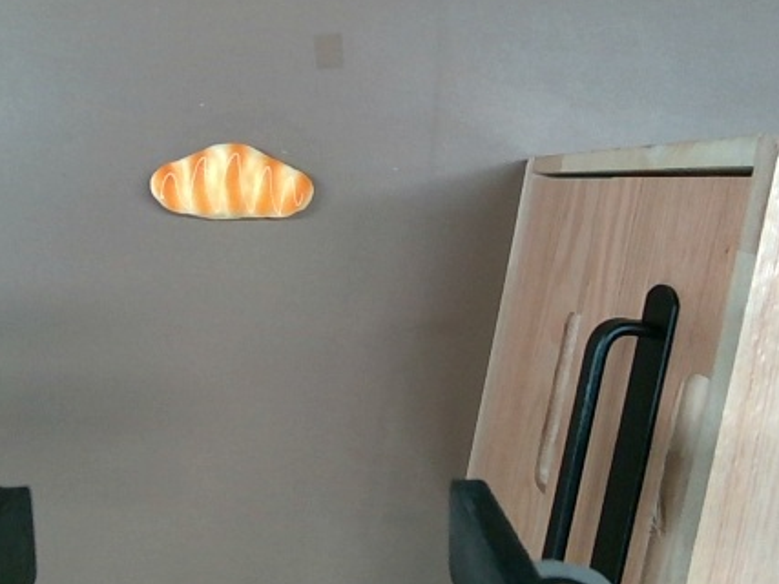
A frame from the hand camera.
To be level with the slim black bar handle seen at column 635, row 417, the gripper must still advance 189 millimeters.
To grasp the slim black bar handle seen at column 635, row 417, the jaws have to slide right.
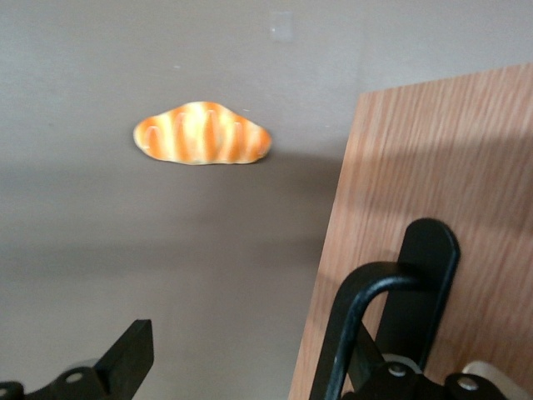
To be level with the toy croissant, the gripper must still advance 166 millimeters.
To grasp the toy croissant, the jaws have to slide left.
